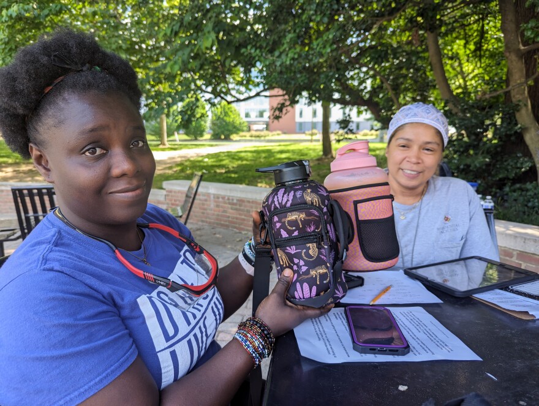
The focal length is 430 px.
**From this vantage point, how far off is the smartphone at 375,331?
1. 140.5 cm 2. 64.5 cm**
2

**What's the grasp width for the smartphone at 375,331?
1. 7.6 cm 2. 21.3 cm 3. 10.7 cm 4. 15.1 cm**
1

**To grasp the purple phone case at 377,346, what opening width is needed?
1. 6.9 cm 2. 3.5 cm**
1

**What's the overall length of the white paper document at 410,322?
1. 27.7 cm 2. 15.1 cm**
1

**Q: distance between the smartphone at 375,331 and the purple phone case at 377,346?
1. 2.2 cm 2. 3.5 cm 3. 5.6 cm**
2

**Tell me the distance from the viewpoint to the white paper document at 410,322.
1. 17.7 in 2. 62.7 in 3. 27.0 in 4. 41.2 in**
3

